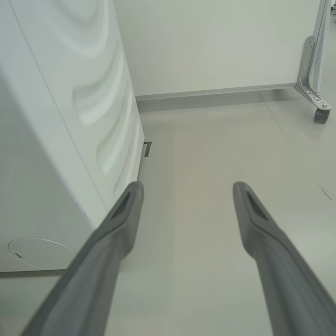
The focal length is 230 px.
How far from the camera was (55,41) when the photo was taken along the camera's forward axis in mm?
294

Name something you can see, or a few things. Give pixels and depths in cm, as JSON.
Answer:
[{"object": "round service cover", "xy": [42, 252], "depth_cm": 38.7}, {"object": "white wall panel", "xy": [217, 46], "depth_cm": 81.8}, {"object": "washing machine", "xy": [21, 117], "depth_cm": 22.8}, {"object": "castor", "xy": [321, 114], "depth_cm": 76.0}]

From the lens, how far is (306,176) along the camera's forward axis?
1.907ft

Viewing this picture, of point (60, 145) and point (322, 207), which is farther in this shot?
point (322, 207)

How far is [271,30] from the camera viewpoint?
781mm

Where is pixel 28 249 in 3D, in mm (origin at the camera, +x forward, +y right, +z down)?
(380, -233, 136)

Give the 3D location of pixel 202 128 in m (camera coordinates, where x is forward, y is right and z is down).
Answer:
(0.862, 0.128, -0.146)

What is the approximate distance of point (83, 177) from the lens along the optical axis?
1.067ft

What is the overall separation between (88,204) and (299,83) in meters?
0.90

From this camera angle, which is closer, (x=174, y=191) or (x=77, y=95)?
(x=77, y=95)

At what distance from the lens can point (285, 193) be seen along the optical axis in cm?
54.7

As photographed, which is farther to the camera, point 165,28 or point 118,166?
point 165,28

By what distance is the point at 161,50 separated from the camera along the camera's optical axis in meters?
0.83

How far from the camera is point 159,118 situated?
0.98 meters

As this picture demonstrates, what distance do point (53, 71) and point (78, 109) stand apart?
0.06 m

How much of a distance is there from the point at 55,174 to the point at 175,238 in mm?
300

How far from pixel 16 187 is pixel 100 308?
0.922ft

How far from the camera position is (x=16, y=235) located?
35.2 cm
